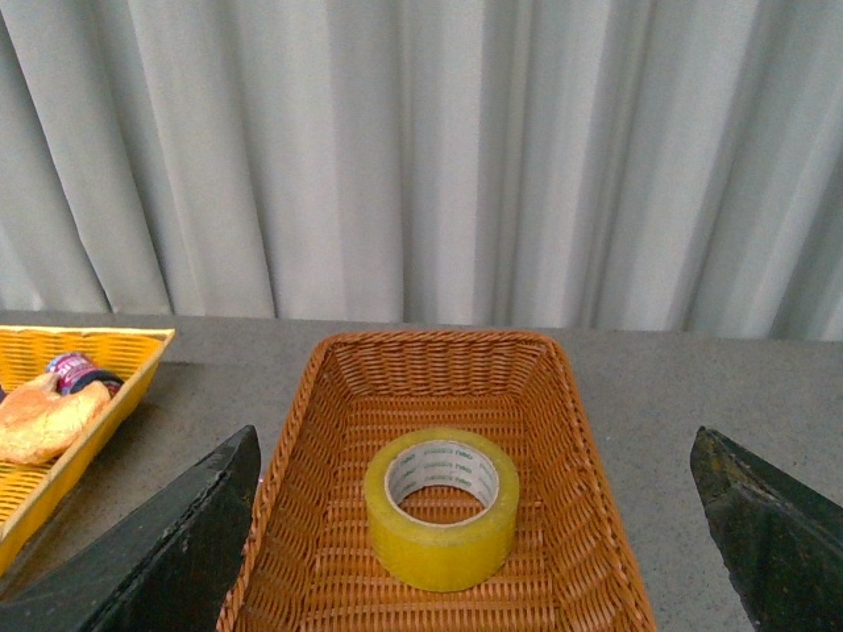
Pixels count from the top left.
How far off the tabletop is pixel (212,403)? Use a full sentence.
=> Pixel (212,403) is 0.0 cm above the tabletop.
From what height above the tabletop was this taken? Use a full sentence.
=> The camera is 35.0 cm above the tabletop.
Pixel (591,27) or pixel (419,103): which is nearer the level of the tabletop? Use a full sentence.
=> Of pixel (591,27) and pixel (419,103), pixel (419,103) is lower.
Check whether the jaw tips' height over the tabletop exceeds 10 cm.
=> yes
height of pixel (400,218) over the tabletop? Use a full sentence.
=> Measured up from the tabletop, pixel (400,218) is at 14.0 cm.
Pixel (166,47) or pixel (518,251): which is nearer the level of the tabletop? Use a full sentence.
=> Of pixel (166,47) and pixel (518,251), pixel (518,251) is lower.
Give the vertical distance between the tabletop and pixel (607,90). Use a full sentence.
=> Measured up from the tabletop, pixel (607,90) is at 28.8 cm.
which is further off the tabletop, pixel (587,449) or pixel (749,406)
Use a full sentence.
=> The one that's higher is pixel (587,449).
